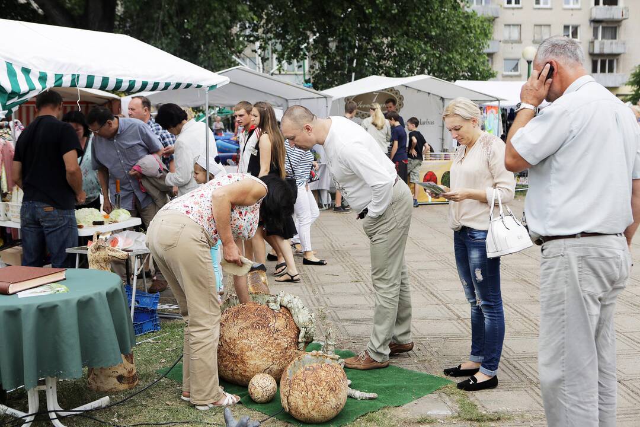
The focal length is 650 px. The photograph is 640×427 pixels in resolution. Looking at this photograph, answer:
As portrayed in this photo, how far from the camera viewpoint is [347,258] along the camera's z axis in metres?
8.57

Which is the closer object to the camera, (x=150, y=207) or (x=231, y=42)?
(x=150, y=207)

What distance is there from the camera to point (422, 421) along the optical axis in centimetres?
373

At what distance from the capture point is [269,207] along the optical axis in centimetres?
696

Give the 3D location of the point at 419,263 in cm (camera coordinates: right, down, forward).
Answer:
(125, 63, 823)

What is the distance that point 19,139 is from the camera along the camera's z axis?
525 cm

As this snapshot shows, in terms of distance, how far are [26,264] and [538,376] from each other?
4070 millimetres

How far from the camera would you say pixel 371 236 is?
14.5 ft

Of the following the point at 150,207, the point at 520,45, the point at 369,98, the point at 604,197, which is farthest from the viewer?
the point at 520,45

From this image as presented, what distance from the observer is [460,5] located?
24688 mm

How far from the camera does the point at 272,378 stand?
4.02 meters

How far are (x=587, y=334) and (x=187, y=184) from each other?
14.9ft

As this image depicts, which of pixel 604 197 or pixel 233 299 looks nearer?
pixel 604 197

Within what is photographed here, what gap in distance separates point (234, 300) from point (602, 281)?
260cm

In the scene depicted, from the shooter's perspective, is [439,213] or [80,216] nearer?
[80,216]

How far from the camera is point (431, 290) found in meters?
6.82

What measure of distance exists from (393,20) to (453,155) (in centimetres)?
983

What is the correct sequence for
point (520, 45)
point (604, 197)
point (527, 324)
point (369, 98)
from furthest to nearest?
1. point (520, 45)
2. point (369, 98)
3. point (527, 324)
4. point (604, 197)

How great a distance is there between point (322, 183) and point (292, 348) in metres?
8.84

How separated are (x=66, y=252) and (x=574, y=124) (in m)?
4.18

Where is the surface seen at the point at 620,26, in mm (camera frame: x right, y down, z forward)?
(24568, -15273, 53281)

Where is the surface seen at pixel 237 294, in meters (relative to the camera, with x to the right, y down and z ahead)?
(-0.56, 0.54, 4.38)

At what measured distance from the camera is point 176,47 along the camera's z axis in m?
17.9
